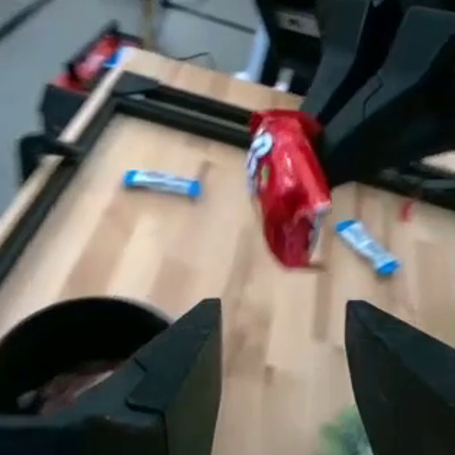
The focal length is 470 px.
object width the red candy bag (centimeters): 2
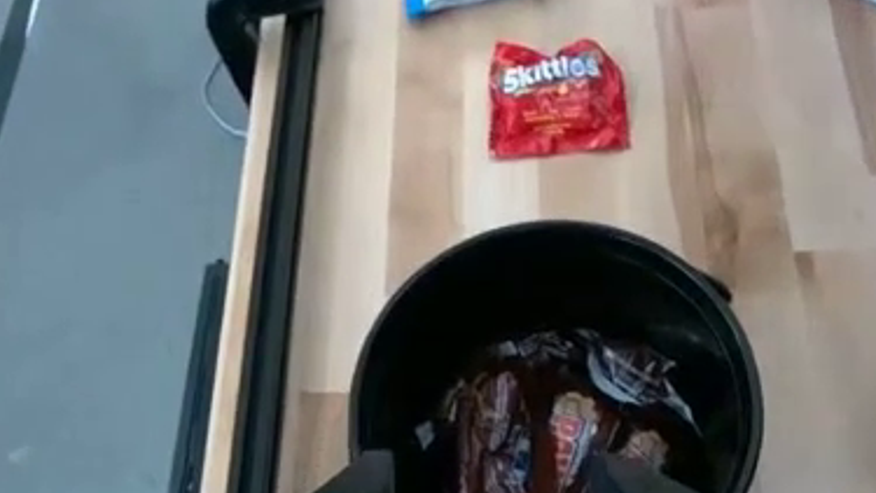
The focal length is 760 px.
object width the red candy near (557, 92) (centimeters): 8
